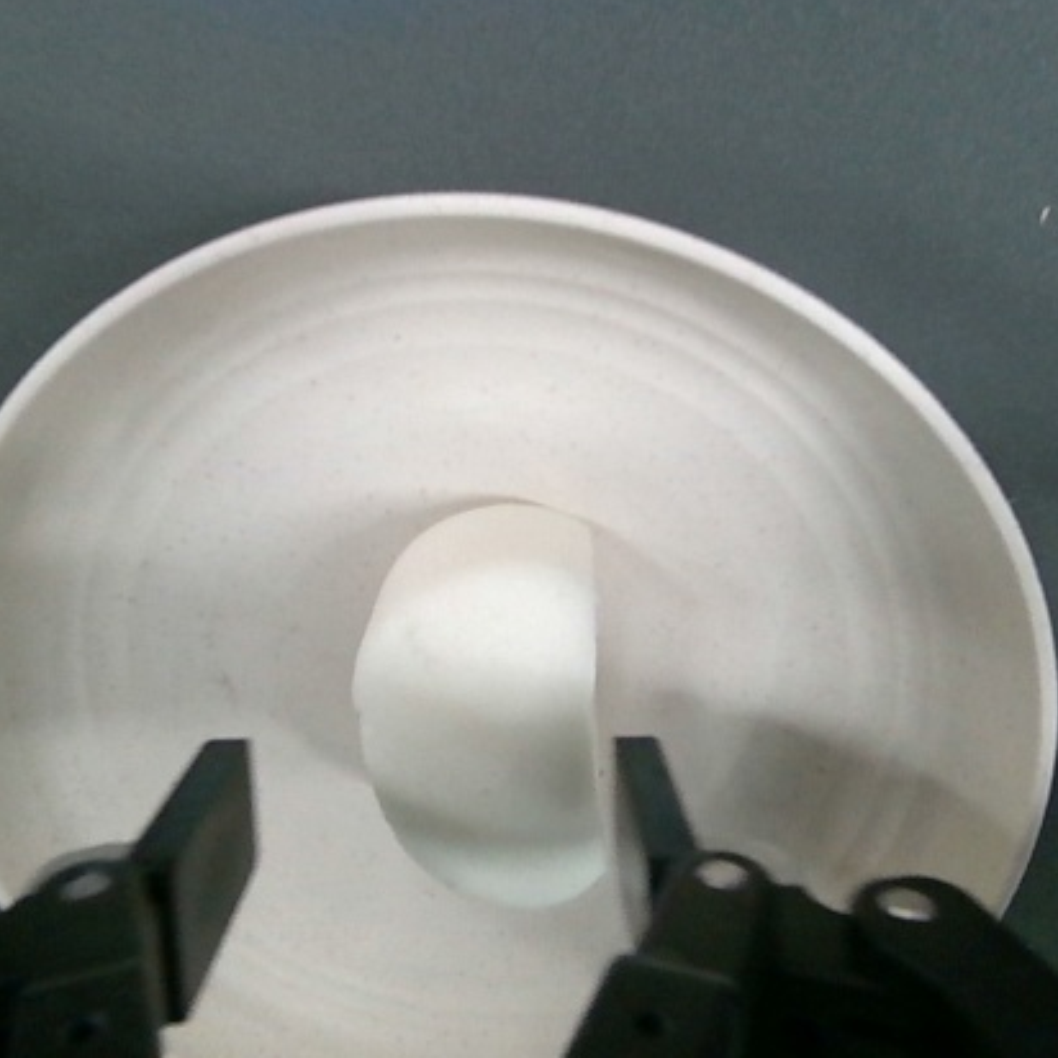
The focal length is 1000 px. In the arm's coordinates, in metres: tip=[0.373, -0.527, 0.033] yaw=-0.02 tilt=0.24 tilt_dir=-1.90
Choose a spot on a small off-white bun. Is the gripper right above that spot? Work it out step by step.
Small off-white bun: pixel (484, 702)
Where the gripper would land: (433, 828)
Offset right in the image ≈ 0.008 m
Offset up in the image ≈ 0.025 m
Image right, in the arm's axes = (cos(yaw), sin(yaw)) = (cos(-0.02), sin(-0.02)) = (1.000, -0.020)
Image up, in the arm's axes = (-sin(yaw), cos(yaw)) = (0.020, 1.000)
Move = offset right × image right + offset up × image up = 0.008 × (1.000, -0.020) + 0.025 × (0.020, 1.000) = (0.009, 0.025) m
New position = tip + move = (0.373, -0.527) + (0.009, 0.025) = (0.382, -0.502) m
Distance to move = √(0.009² + 0.025²) = 0.027 m
Lined up (within 0.02 m)? 0.027 ≥ 0.02, so no
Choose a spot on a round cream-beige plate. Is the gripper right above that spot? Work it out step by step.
Round cream-beige plate: pixel (132, 494)
Where the gripper would land: (433, 828)
Offset right in the image ≈ -0.058 m
Offset up in the image ≈ 0.047 m
Image right, in the arm's axes = (cos(yaw), sin(yaw)) = (cos(-0.02), sin(-0.02)) = (1.000, -0.020)
Image up, in the arm's axes = (-sin(yaw), cos(yaw)) = (0.020, 1.000)
Move = offset right × image right + offset up × image up = -0.058 × (1.000, -0.020) + 0.047 × (0.020, 1.000) = (-0.057, 0.048) m
New position = tip + move = (0.373, -0.527) + (-0.057, 0.048) = (0.316, -0.479) m
Distance to move = √((-0.057)² + 0.048²) = 0.075 m
Lined up (within 0.02 m)? 0.075 ≥ 0.02, so no
